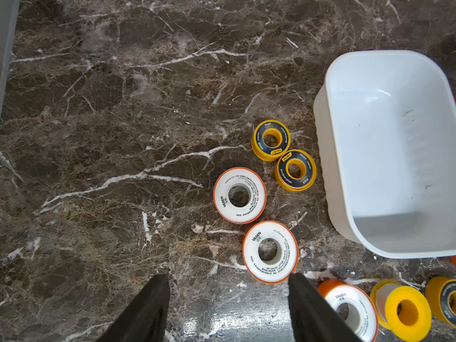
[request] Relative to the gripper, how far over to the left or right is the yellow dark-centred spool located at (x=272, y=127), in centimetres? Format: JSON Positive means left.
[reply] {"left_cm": -6.8}
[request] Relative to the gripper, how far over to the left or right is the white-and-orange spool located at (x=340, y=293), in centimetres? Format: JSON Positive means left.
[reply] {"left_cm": -14.0}
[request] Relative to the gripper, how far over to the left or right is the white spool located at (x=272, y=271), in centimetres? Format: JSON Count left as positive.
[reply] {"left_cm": -5.7}
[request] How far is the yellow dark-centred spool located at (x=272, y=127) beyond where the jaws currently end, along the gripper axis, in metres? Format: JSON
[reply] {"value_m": 0.223}
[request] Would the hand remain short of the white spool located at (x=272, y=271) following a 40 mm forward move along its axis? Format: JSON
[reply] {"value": true}
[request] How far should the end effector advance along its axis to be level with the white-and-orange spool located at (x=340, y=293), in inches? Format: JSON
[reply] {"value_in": 3.5}
